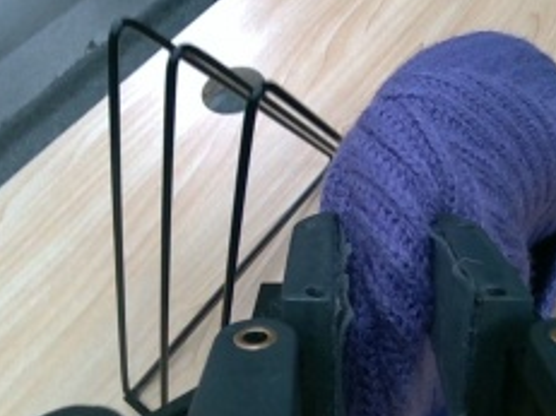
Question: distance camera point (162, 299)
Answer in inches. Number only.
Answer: 8.4

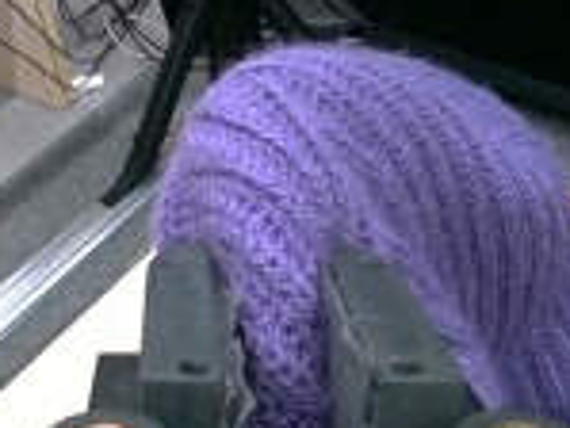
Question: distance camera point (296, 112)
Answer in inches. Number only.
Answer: 4.9

